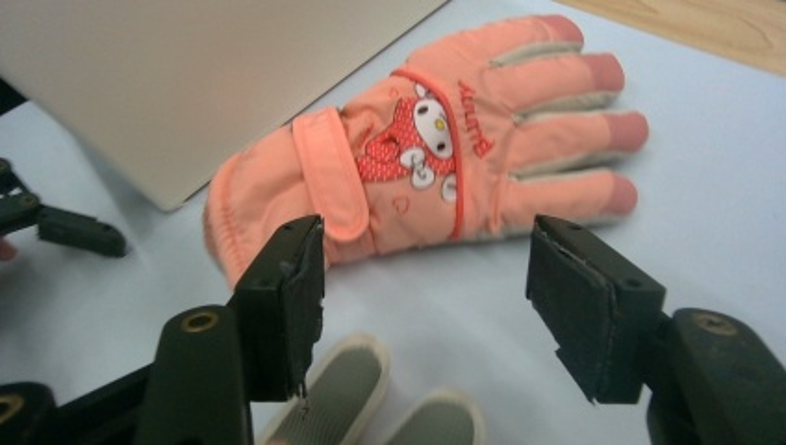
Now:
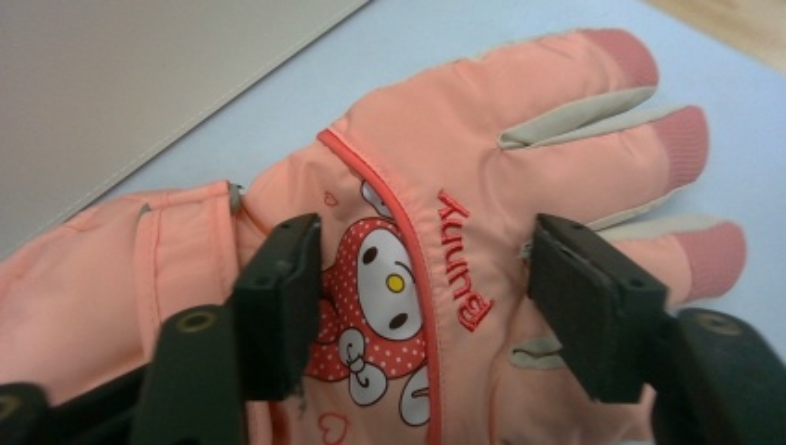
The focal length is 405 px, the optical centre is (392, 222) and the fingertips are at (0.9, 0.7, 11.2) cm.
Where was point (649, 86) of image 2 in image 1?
[575, 40]
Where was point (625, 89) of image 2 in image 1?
[560, 41]
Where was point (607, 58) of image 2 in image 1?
[547, 26]
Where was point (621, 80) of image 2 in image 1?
[557, 36]
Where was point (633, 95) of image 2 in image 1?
[566, 44]
